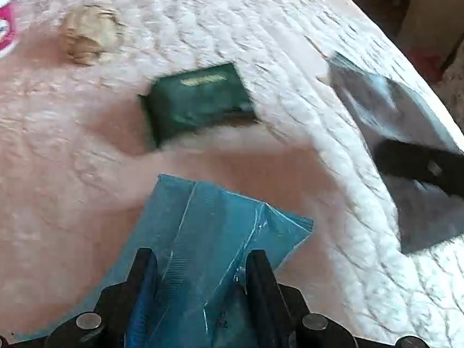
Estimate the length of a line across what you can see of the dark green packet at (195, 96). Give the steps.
Actual size: about 3.9 cm
Endpoints: (188, 70), (204, 129)
Size in pixels = sqrt((204 - 188)^2 + (129 - 70)^2) = 61 px
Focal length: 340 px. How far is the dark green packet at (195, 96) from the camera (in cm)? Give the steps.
Distance = focal length * actual size / size in pixels = 340 * 3.9 / 61 = 21.7 cm
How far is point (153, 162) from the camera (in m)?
0.195
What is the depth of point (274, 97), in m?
0.257
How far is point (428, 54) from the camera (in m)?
1.137
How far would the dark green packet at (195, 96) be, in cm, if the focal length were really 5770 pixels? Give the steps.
Distance = focal length * actual size / size in pixels = 5770 * 3.9 / 61 = 368.9 cm
